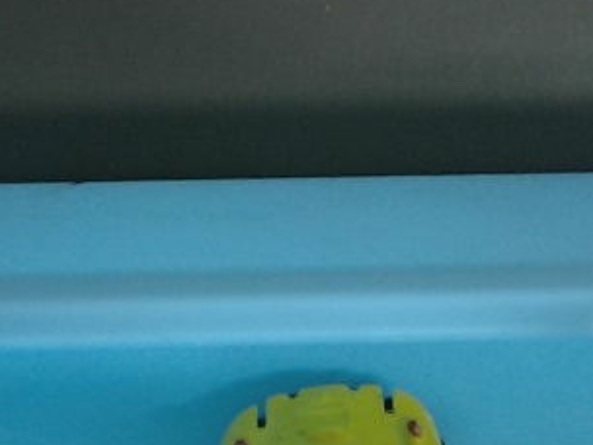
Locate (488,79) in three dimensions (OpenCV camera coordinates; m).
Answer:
(0.037, -0.028, 0.174)

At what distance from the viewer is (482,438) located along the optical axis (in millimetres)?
190

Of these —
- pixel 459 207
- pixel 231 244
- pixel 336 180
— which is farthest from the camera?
pixel 336 180

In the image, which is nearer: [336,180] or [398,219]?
[398,219]

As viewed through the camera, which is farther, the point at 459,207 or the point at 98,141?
the point at 98,141

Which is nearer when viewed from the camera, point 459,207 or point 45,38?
point 459,207

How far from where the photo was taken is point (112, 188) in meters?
0.168

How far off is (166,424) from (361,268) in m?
0.097

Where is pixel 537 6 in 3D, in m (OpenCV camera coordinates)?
(0.046, -0.041, 0.171)

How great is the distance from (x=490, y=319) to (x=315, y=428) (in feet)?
0.280

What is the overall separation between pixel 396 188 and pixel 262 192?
0.024 metres

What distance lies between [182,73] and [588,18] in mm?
79

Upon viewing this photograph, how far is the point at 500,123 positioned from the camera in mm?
176

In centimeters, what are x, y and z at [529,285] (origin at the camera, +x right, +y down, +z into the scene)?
(2.6, 0.7, 9.8)

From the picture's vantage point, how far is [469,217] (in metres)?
0.137

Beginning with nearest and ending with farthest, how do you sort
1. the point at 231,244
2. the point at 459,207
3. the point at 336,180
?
the point at 231,244
the point at 459,207
the point at 336,180

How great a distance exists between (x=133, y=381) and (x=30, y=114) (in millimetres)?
58

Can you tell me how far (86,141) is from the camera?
0.583ft

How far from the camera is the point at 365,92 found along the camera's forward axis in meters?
0.175

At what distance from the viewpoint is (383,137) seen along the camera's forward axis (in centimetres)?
17.7

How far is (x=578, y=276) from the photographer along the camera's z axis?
0.332 feet

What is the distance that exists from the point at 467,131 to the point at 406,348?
0.046m

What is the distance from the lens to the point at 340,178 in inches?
6.81
